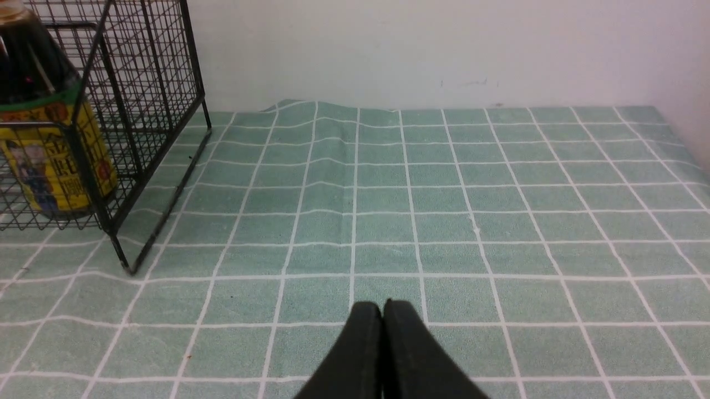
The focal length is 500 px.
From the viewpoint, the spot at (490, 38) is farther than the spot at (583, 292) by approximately 19 cm.
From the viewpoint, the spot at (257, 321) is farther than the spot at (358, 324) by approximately 23 cm.
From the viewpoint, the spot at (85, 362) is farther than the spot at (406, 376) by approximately 22 cm.
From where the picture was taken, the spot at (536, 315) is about 33 cm away.
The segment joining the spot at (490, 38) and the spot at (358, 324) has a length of 50 cm.
